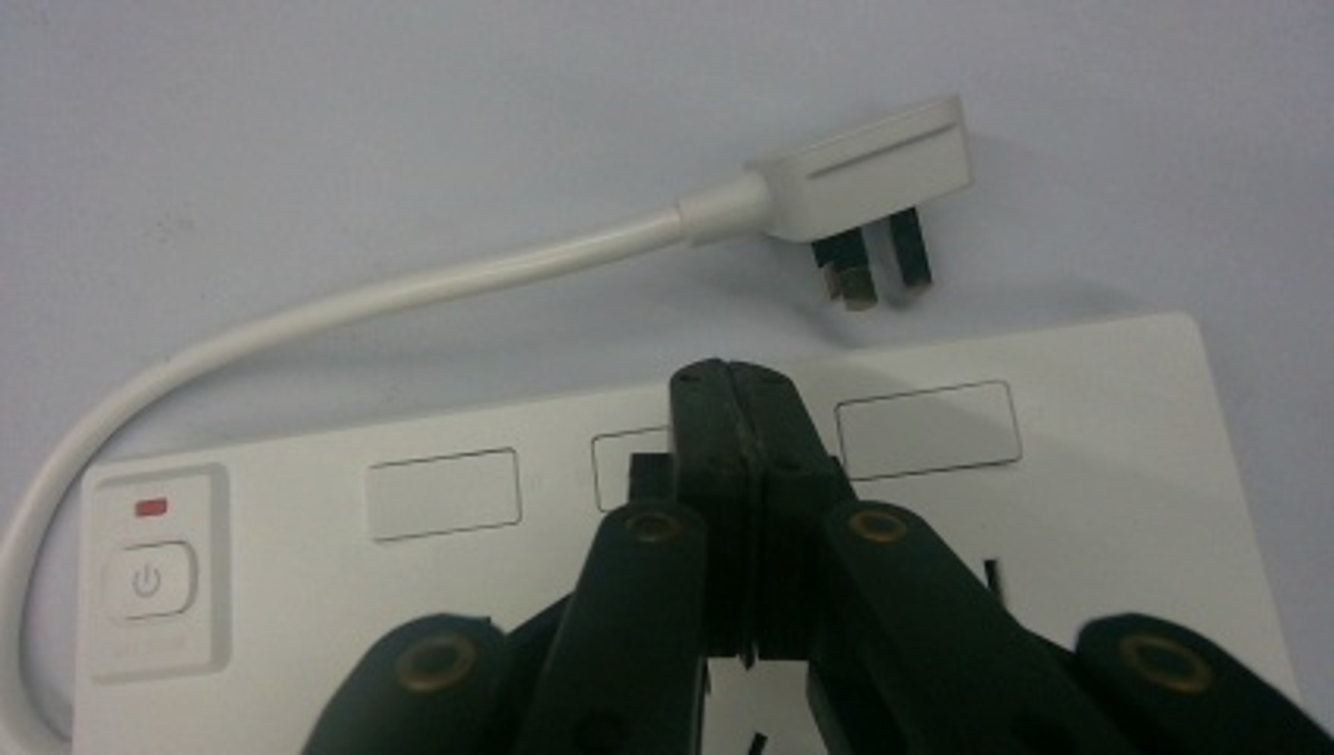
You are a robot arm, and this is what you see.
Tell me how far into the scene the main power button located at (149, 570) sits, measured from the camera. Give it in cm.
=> 13.0 centimeters
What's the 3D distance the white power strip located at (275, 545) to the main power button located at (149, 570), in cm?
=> 2.5 centimeters
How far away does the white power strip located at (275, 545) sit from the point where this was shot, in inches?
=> 5.1 inches
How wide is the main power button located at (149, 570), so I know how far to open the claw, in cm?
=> 1.3 centimeters
